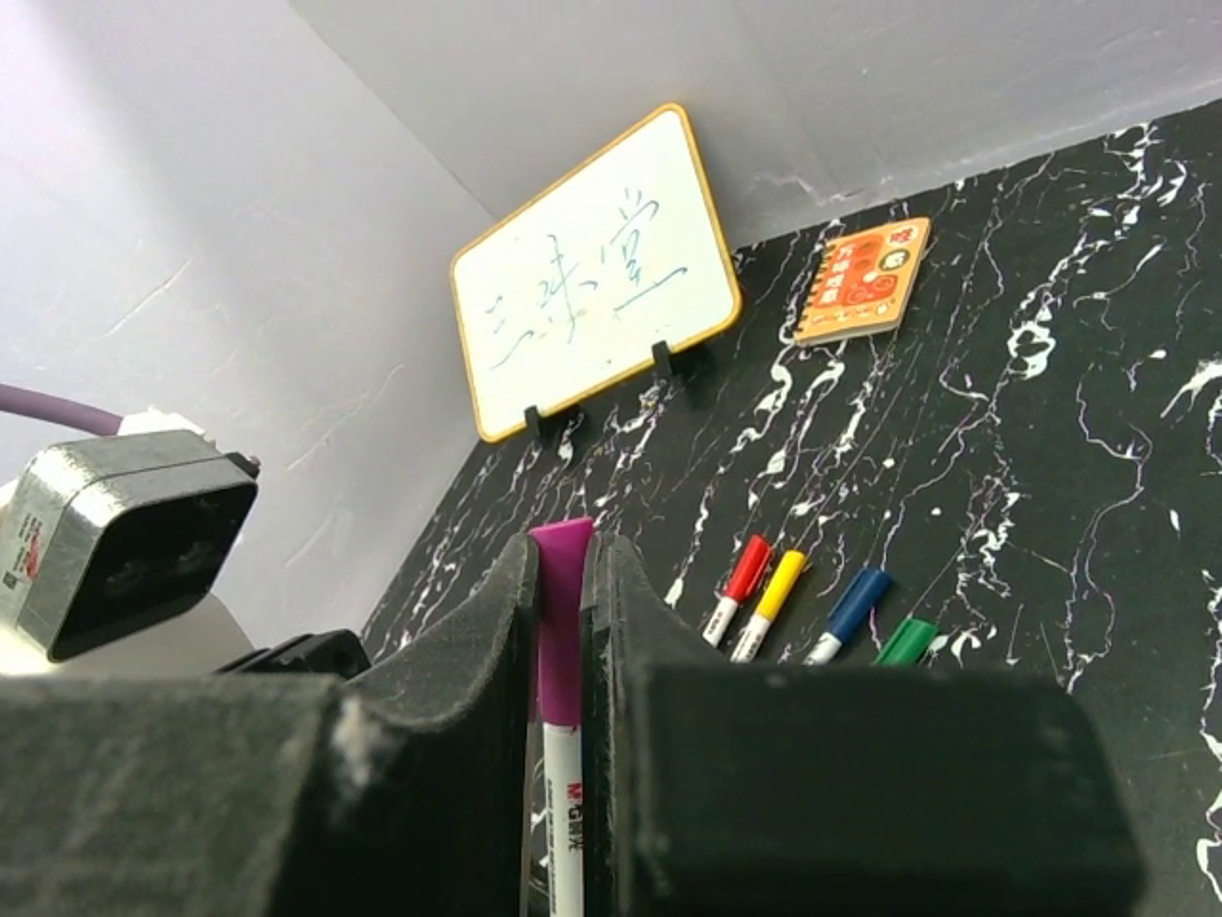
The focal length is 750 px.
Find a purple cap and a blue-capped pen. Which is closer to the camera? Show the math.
Purple cap: pixel (562, 543), depth ≈ 14.5 cm
Blue-capped pen: pixel (867, 587), depth ≈ 37.2 cm
Comparison: 14.5 < 37.2
Closer: purple cap
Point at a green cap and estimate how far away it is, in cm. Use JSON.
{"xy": [909, 640], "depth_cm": 34.1}
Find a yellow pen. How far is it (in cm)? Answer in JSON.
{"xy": [791, 564], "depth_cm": 41.3}
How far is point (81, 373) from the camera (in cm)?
62.0
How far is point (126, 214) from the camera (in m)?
0.64
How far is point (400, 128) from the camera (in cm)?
80.3
